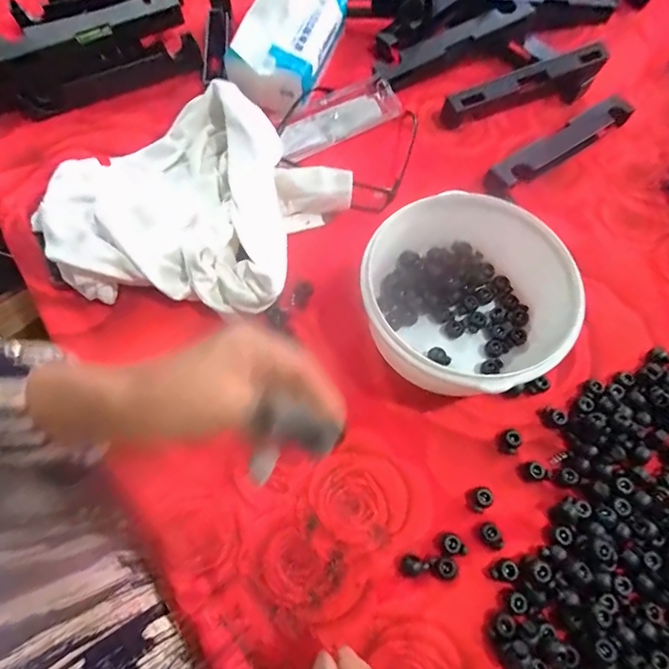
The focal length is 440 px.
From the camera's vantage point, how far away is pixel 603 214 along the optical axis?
451 mm

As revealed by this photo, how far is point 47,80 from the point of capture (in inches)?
17.67

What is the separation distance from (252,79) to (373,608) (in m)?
0.497

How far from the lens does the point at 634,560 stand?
0.311 m

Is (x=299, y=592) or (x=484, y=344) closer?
(x=299, y=592)

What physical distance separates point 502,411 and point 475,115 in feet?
1.089

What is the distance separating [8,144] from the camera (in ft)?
1.536

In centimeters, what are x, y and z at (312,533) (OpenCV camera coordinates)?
(-1.6, 14.9, 32.9)

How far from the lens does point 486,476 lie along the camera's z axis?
1.143ft

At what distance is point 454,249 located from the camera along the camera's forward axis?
1.339 ft

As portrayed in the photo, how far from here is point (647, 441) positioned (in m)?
0.347

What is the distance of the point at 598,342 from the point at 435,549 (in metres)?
0.232

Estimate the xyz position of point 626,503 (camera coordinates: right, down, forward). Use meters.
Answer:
(0.216, 0.126, 0.326)

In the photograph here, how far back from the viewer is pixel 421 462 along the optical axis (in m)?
0.353

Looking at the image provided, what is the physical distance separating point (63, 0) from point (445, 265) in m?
0.542

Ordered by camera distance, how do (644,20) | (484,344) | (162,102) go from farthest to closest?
(644,20) > (162,102) > (484,344)

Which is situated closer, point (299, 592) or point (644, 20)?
point (299, 592)

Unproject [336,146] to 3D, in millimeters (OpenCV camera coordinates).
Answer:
(2, -204, 477)

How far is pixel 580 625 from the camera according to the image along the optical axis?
292 mm

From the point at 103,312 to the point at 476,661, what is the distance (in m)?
0.391

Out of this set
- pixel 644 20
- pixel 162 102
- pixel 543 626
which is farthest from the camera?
pixel 644 20

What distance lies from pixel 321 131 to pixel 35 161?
0.989 feet

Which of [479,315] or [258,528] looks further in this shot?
[479,315]
